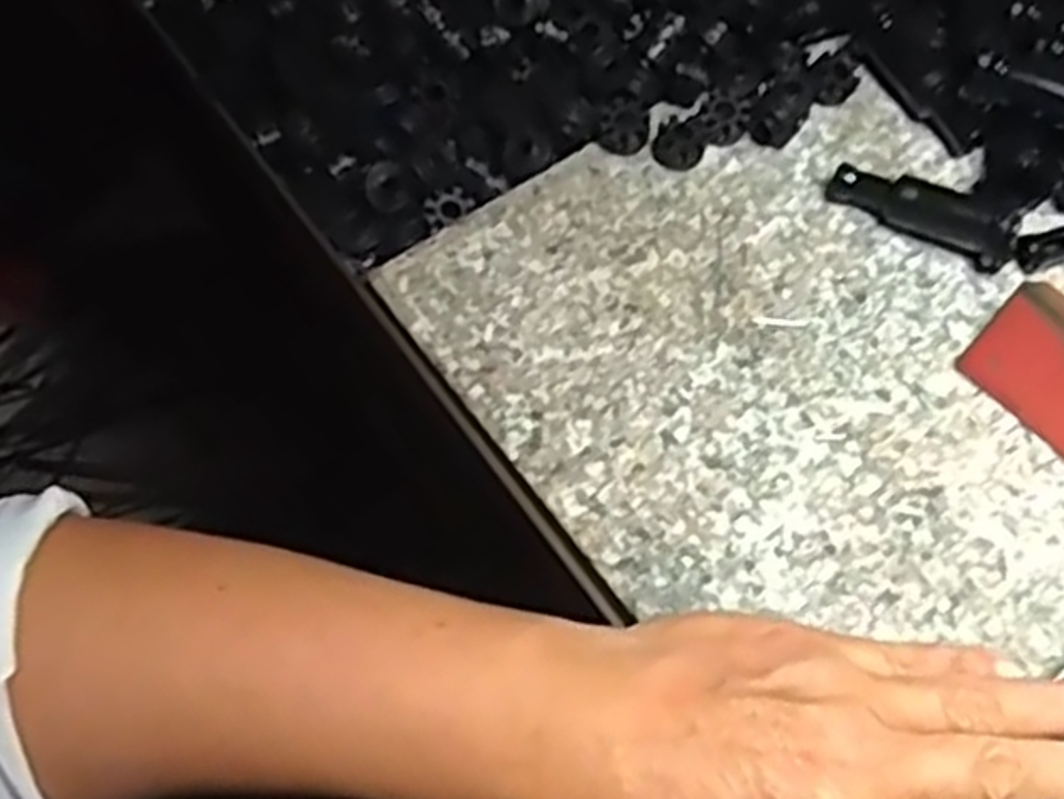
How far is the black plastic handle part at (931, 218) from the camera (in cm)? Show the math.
Edge pixels: (834, 170), (1012, 251)
Physical size ≈ 6.8 cm
Size in pixels = √((1012 - 834)² + (251 - 170)²) = 196 px
Focal length ≈ 1170 px
Distance from the camera = focal length · physical size / size in pixels = 1170 · 6.8 / 196 = 40.6 cm
